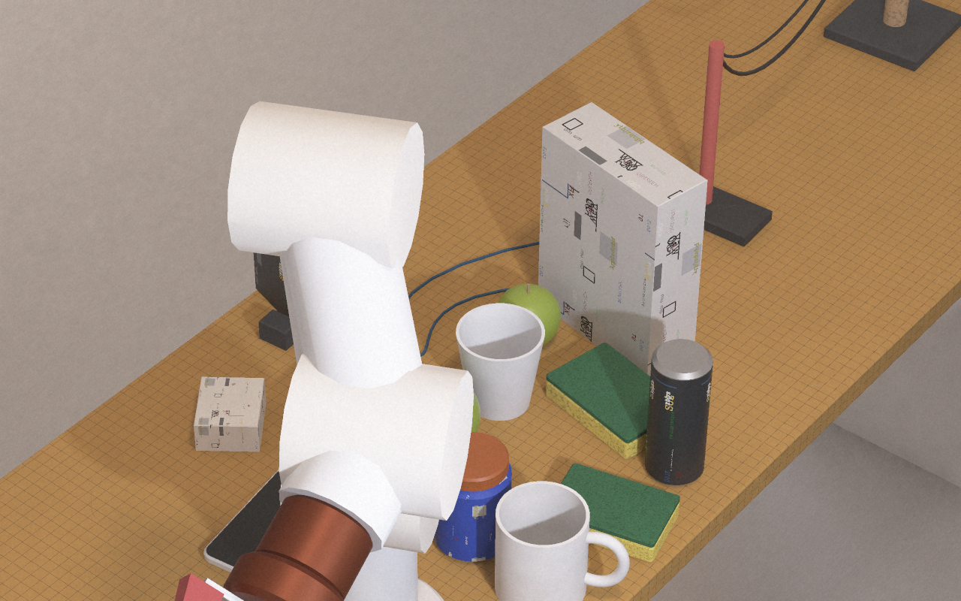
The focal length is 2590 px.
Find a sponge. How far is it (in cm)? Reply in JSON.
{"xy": [604, 397], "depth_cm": 235.2}
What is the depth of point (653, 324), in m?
2.36
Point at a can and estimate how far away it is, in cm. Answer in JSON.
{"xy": [678, 412], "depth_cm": 223.9}
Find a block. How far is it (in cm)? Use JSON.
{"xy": [276, 330], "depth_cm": 242.7}
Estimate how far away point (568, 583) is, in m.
2.16
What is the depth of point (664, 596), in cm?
317.7
